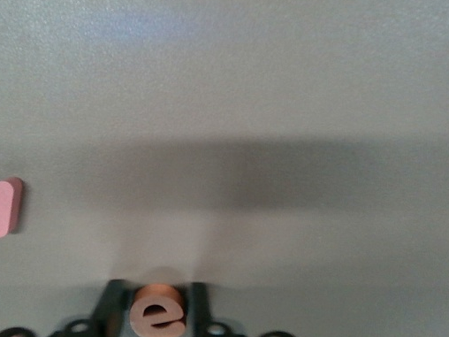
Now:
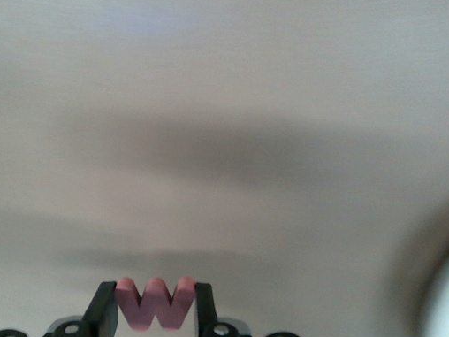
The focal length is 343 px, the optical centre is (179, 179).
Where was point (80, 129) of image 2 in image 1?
[9, 13]
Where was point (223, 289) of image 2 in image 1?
[263, 227]
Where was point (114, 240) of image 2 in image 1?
[89, 174]
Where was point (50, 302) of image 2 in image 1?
[25, 285]
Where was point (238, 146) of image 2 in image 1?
out of view
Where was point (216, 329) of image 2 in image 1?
on the gripper
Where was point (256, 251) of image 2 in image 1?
[300, 155]
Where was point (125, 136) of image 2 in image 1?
[70, 9]
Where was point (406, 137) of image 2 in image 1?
out of view
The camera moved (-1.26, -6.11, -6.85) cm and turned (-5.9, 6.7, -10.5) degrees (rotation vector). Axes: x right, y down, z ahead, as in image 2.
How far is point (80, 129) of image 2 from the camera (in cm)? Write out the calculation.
In image 1: (9, 13)
Lens distortion: small
With the camera's turn undone = (9, 13) rotated by (5.9, -6.7, 10.5) degrees = (-15, -83)
Shift in y = -83 - 129 = -212 px
Pixels from centre = -83 - 179 = -262 px
Depth = (focal length × move down - pixels from centre × move ahead) / shift = (343 × (-6.11) - (-262) × (-6.85)) / (-212) = (-2095.73 - 1794.7) / (-212) = -3890.43 / (-212) = 18.4 cm
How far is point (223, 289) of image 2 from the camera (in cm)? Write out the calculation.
In image 1: (263, 227)
Lens distortion: small
With the camera's turn undone = (263, 227) rotated by (5.9, -6.7, 10.5) degrees = (214, 201)
Shift in y = 201 - 289 = -88 px
Pixels from centre = 201 - 179 = 22 px
Depth = (focal length × move down - pixels from centre × move ahead) / shift = (343 × (-6.11) - 22 × (-6.85)) / (-88) = (-2095.73 - (-150.7)) / (-88) = -1945.03 / (-88) = 22.1 cm
